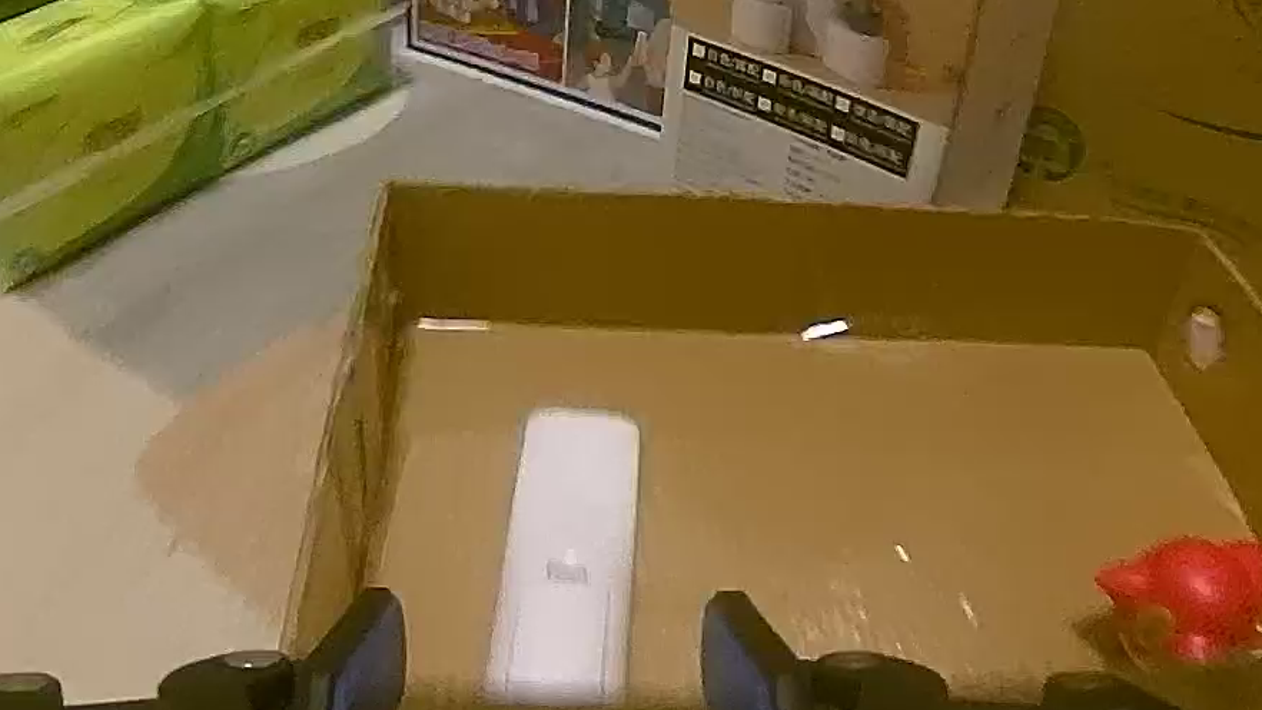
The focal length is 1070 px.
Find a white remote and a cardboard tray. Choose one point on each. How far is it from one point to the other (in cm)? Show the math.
White remote: pixel (565, 553), depth: about 30.8 cm
Cardboard tray: pixel (789, 238), depth: about 39.1 cm
Offset across the image: about 13.1 cm
Depth offset = 39.1 - 30.8 = 8.3 cm
Straight-line distance = sqrt(offset across the image^2 + depth offset^2) = sqrt(13.1^2 + 8.3^2) = 15.5 cm
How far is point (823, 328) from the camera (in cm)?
41.6
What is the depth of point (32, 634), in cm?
28.5
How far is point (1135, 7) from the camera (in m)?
0.43
